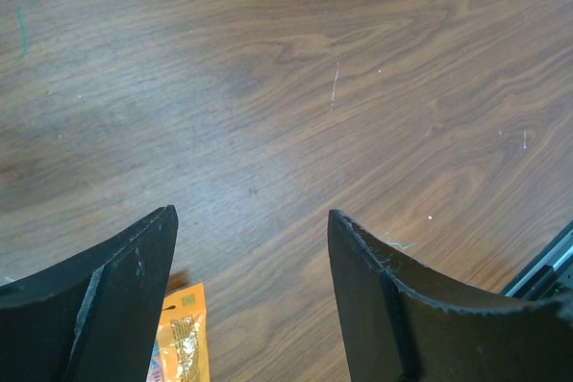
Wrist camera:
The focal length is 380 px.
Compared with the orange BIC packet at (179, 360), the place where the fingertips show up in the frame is higher.
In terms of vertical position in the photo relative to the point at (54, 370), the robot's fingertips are further up.
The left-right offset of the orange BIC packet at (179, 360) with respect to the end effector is 0.057 m left.
